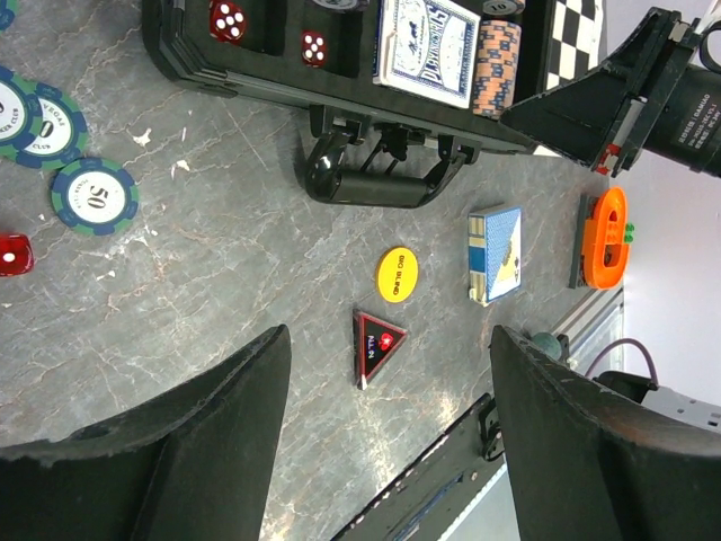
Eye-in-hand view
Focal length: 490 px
**Question:** How much reach is still needed along the approach axis to get level with the red-and-black triangle marker @ x=380, y=337 (centimeters)? Just the number.
**Answer:** 13.8

**Question:** Ignoring left-right and up-down, how far ahead of the fingers along the approach axis is the yellow button @ x=397, y=275 (centimeters)? Just the number.
**Answer:** 18.4

**Question:** Do we move right or left to line up with the red-and-black triangle marker @ x=380, y=337?
**Answer:** left

**Question:** Measured only along the gripper's pointing direction, how far away from the fingertips is the red die @ x=5, y=248 (centimeters)? Just the number.
**Answer:** 7.0

**Question:** What direction, left or right, puts the gripper in line with the red die @ x=5, y=248?
**Answer:** left

